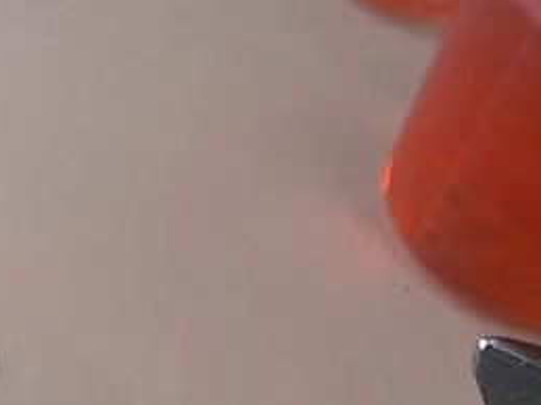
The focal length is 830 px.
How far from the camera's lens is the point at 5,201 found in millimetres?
203

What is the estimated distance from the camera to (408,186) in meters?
0.225

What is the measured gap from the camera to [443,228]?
0.216 m

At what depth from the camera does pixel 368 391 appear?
19.0 centimetres

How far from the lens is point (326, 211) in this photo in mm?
228

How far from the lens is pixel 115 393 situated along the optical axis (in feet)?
0.570

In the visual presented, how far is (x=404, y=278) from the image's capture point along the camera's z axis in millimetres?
218

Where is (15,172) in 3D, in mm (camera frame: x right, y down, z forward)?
(-66, -8, 211)

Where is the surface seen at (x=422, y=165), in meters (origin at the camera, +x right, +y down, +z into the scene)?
(0.037, -0.008, 0.218)

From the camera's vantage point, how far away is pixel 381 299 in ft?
0.691

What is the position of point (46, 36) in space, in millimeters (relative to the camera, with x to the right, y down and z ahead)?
(-67, -49, 250)

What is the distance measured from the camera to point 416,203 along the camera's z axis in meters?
0.222
